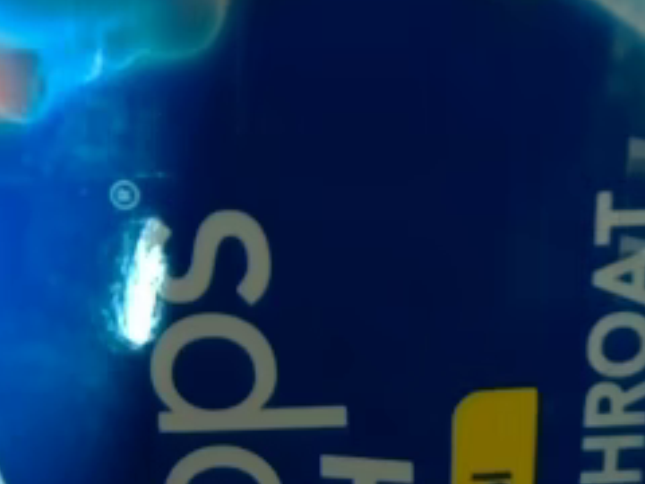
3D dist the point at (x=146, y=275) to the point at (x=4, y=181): 1cm
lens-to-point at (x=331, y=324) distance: 5cm
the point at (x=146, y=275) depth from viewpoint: 5cm
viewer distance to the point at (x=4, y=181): 5cm
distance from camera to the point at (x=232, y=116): 5cm
